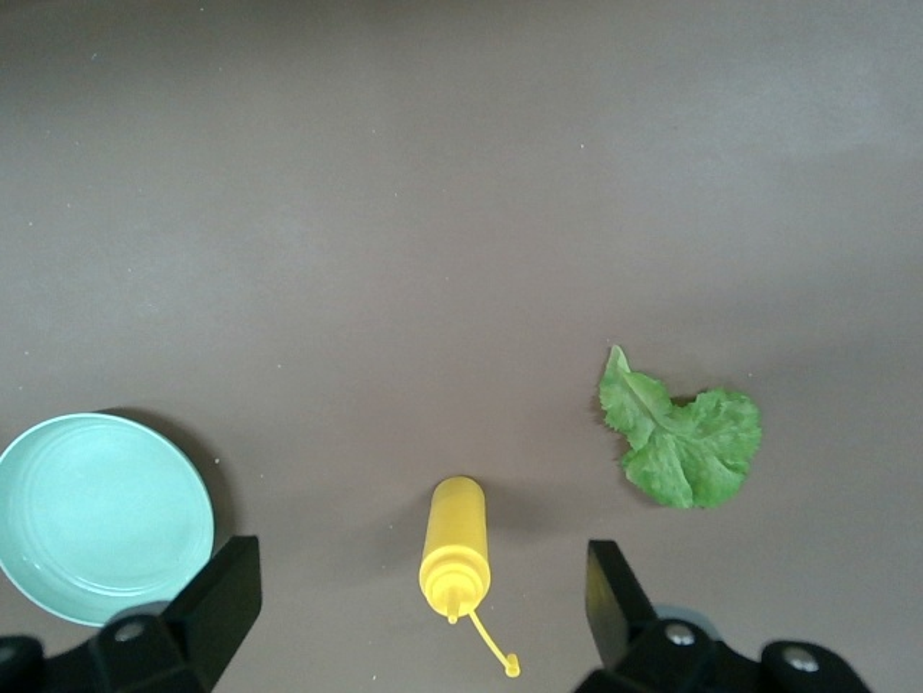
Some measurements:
Question: If a detector's box for the lettuce leaf at pixel (690, 455) landed squarely on the yellow squeeze bottle at pixel (453, 569), is the box displaced to the left or right of where it belongs?
Answer: left

Question: Taking error as where the robot ended minus where it should be, in image x increasing rightward: if it should be at the yellow squeeze bottle at pixel (453, 569) but ended at the lettuce leaf at pixel (690, 455), is the error negative or positive?
Answer: positive

Question: Scanning this photo from top to bottom, which do you reach first, the lettuce leaf at pixel (690, 455) or the yellow squeeze bottle at pixel (453, 569)?
Answer: the lettuce leaf

